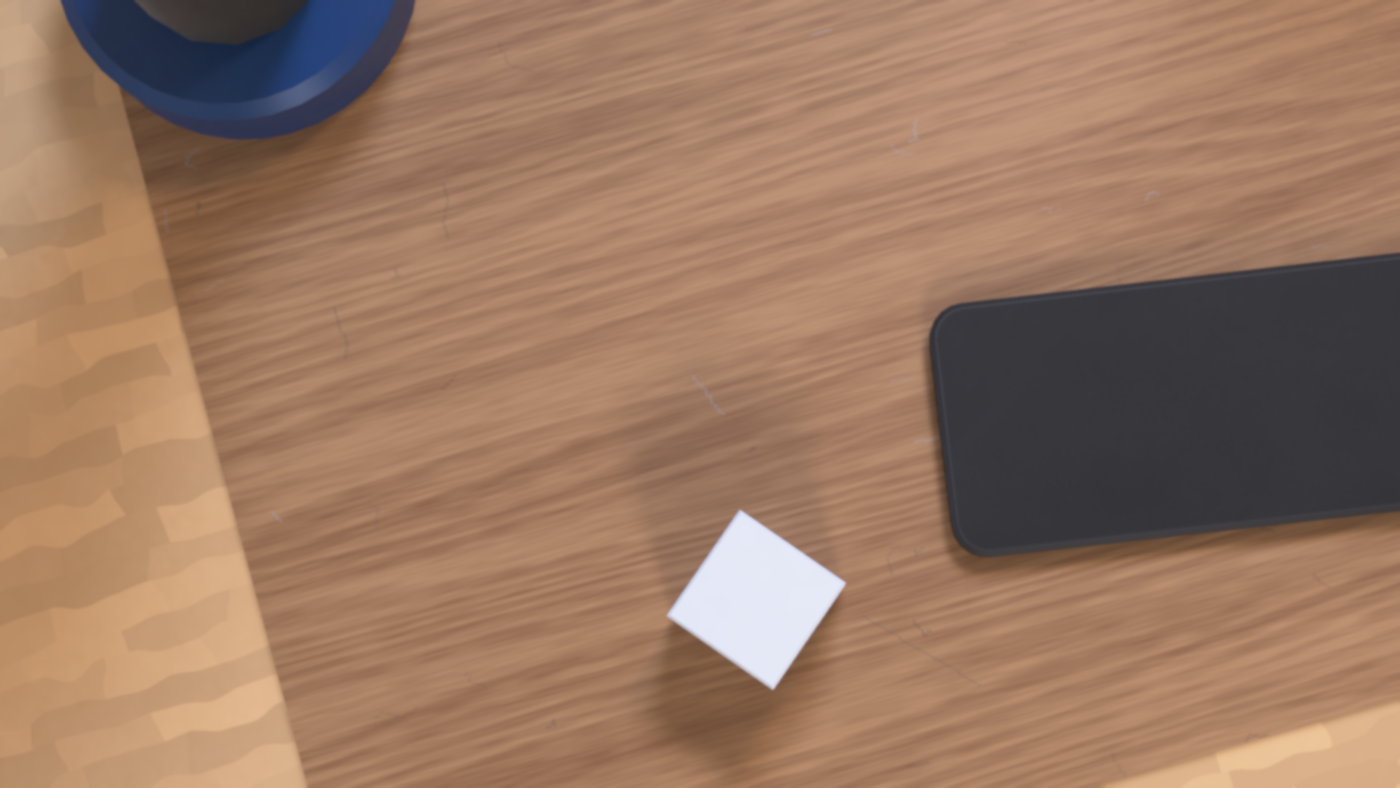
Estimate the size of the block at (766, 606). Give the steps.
True size: about 3.4 cm
Opposite edges: (703, 563), (809, 636)
Size in pixels = sqrt((809 - 703)^2 + (636 - 563)^2) = 129 px
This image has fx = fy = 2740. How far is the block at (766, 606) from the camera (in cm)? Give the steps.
Distance from the camera = focal length * true size / size in pixels = 2740 * 3.4 / 129 = 72.2 cm
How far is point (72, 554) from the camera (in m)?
0.768
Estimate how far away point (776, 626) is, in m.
0.723
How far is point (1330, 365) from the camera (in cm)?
75.0
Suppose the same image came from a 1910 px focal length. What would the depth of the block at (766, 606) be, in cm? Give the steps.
Distance from the camera = focal length * true size / size in pixels = 1910 * 3.4 / 129 = 50.3 cm
